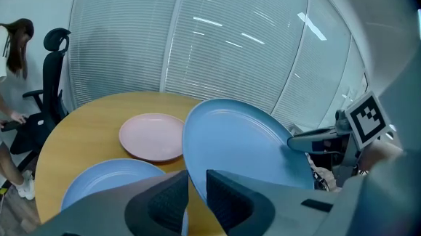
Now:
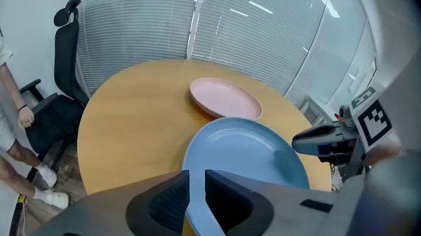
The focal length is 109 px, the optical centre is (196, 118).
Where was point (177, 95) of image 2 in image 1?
[121, 124]
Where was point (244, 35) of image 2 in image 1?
[219, 64]
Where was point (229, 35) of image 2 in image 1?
[203, 64]
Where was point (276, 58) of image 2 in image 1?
[256, 84]
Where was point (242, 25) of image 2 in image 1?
[216, 54]
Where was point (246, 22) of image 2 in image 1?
[220, 50]
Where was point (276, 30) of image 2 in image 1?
[253, 55]
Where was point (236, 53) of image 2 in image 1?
[212, 81]
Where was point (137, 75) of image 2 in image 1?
[105, 103]
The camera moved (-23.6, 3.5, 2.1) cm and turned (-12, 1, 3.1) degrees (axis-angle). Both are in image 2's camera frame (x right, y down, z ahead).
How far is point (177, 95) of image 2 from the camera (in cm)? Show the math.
Match in image 1: (121, 124)
Lens distortion: too large to triangulate
Estimated depth ≈ 35.1 cm
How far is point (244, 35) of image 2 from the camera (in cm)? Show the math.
Match in image 1: (219, 64)
Lens distortion: too large to triangulate
Estimated depth ≈ 71.1 cm
